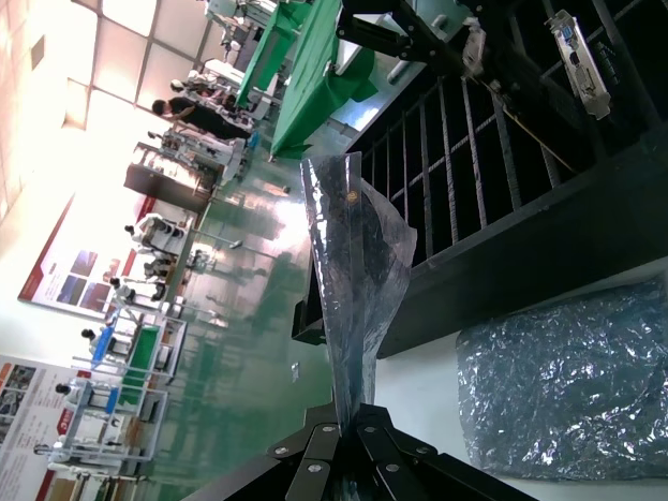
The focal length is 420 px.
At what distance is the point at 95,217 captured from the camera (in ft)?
22.865

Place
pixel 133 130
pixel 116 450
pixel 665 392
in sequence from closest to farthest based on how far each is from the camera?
1. pixel 665 392
2. pixel 116 450
3. pixel 133 130

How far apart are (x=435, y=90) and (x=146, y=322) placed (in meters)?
6.463

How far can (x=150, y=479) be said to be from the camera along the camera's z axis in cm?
521.0

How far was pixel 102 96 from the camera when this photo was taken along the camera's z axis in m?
6.823

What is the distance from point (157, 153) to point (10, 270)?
2831 mm

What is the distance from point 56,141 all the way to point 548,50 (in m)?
8.412

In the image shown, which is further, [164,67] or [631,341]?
[164,67]

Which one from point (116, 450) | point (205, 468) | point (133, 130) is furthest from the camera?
point (133, 130)

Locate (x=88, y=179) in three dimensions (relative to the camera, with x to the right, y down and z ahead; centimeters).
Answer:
(-424.2, -122.3, 714.8)

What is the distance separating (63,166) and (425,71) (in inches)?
315.82

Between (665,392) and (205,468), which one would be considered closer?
(665,392)

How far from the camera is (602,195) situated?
0.314 metres

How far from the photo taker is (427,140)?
0.566 metres

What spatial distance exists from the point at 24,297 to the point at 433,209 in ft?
24.664

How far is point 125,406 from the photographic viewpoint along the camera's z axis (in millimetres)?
5647

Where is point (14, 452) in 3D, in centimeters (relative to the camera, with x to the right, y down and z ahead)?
(-425.7, 268.6, 551.5)

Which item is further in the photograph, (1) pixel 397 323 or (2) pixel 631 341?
(1) pixel 397 323

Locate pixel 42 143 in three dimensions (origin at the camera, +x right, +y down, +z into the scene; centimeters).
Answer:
(-468.2, -172.2, 660.7)

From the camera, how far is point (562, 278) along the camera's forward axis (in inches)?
16.48

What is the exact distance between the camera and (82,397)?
5411mm

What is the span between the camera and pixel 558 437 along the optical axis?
39.8 centimetres

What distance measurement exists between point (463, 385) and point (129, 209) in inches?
302.82
